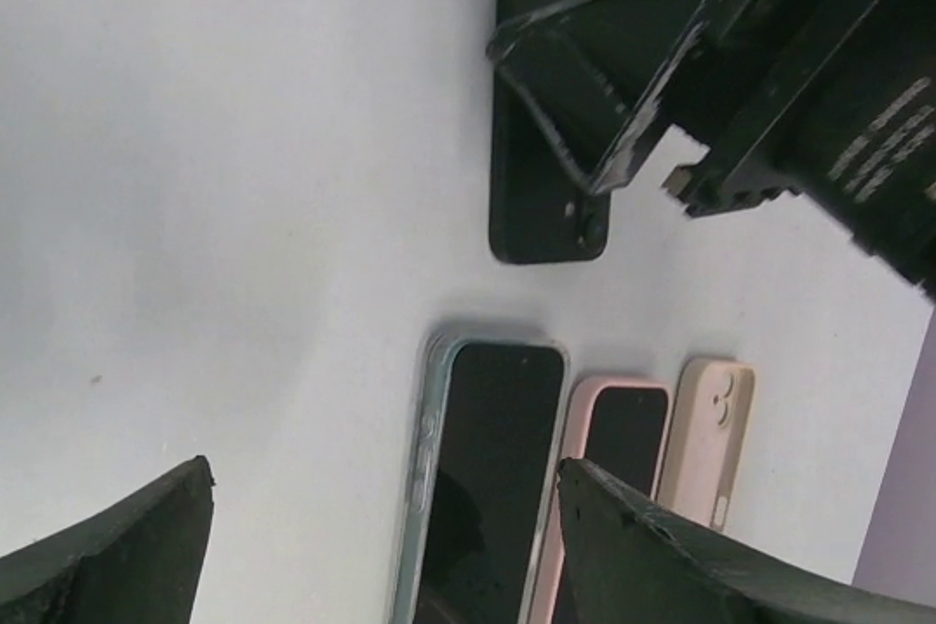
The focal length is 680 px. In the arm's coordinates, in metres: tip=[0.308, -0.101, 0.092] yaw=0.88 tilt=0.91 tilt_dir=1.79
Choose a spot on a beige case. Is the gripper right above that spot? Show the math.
Beige case: at (707, 442)
Where the gripper would land: (223, 410)
Gap right in the picture ≈ 0.319 m
Gap up in the picture ≈ -0.069 m
Picture right, in the arm's axes = (cos(yaw), sin(yaw)) = (cos(0.88), sin(0.88)) = (0.637, 0.771)
Picture up, in the arm's axes = (-sin(yaw), cos(yaw)) = (-0.771, 0.637)
Move = gap right · picture right + gap up · picture up = 0.319 · (0.637, 0.771) + (-0.069) · (-0.771, 0.637) = (0.256, 0.202) m
Target = tip + move = (0.308, -0.101) + (0.256, 0.202) = (0.564, 0.101) m
Distance to move = √(0.256² + 0.202²) = 0.326 m
Lined up (within 0.02 m)? 0.326 ≥ 0.02, so no
